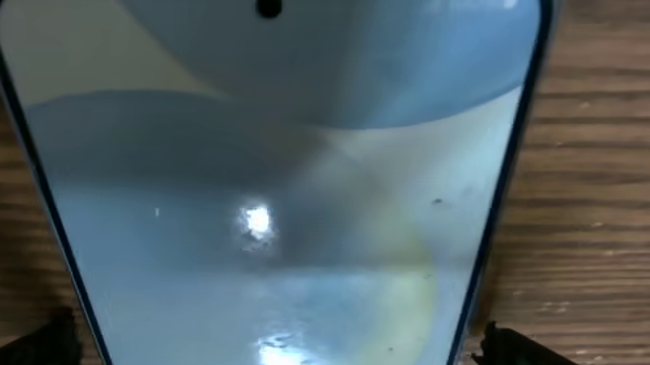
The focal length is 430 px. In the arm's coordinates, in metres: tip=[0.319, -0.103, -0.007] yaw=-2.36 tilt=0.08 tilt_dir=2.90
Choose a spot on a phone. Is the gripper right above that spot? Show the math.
Phone: pixel (269, 107)
Going straight down, the gripper lands at: (278, 341)
Offset right in the picture ~ -0.001 m
Offset up in the picture ~ 0.054 m
Picture right, in the arm's axes = (cos(yaw), sin(yaw)) = (cos(-2.36), sin(-2.36)) = (-0.710, -0.704)
Picture up, in the arm's axes = (-sin(yaw), cos(yaw)) = (0.704, -0.710)
Move = offset right * picture right + offset up * picture up = -0.001 * (-0.710, -0.704) + 0.054 * (0.704, -0.710) = (0.039, -0.038) m
Target = tip + move = (0.319, -0.103) + (0.039, -0.038) = (0.358, -0.141) m
Length of the move = sqrt(0.039**2 + (-0.038)**2) = 0.054 m
Lined up (within 0.02 m)? 0.054 >= 0.02, so no
